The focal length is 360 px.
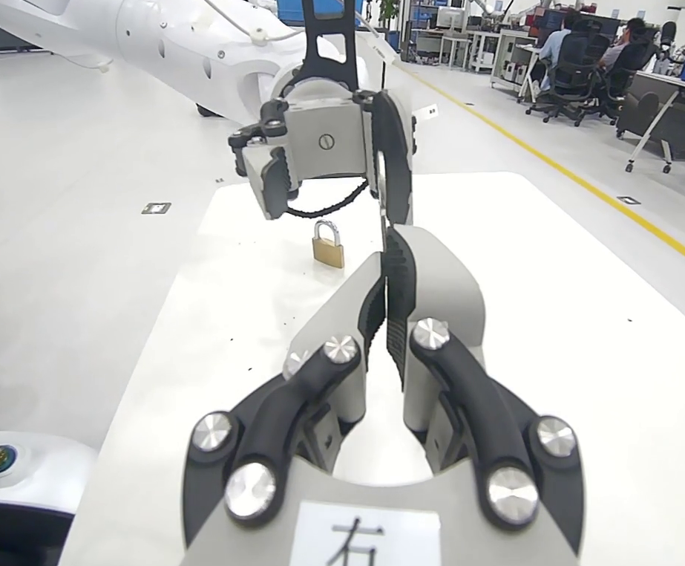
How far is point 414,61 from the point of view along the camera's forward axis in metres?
5.58

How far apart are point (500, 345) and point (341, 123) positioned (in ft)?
0.90

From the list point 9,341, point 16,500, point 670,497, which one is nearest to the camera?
point 670,497

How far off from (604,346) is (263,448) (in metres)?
0.40

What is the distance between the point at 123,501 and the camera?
263 mm

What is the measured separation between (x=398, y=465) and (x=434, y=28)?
264.20 inches

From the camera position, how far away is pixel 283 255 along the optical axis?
0.49m

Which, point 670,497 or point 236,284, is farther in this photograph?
point 236,284

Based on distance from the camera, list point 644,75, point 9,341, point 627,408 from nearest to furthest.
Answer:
point 627,408, point 9,341, point 644,75

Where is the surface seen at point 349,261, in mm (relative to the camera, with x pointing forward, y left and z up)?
(473, -12, 30)

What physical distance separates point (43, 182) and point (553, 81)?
16.632 ft

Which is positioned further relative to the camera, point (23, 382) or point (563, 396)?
point (23, 382)

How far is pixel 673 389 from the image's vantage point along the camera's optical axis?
0.989 feet

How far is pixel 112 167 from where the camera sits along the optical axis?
2251 mm

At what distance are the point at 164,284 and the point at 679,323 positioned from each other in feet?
4.89

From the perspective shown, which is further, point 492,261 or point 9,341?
point 9,341

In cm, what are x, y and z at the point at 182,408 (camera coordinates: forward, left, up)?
(32.0, 13.9, -10.8)

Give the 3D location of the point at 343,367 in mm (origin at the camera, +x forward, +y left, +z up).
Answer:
(80, -1, -18)

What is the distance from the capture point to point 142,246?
1.58 m

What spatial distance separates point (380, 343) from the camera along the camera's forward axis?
364 mm

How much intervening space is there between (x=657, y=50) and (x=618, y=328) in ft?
15.57

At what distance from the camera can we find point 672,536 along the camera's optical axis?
218 millimetres

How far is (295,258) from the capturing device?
1.582 feet
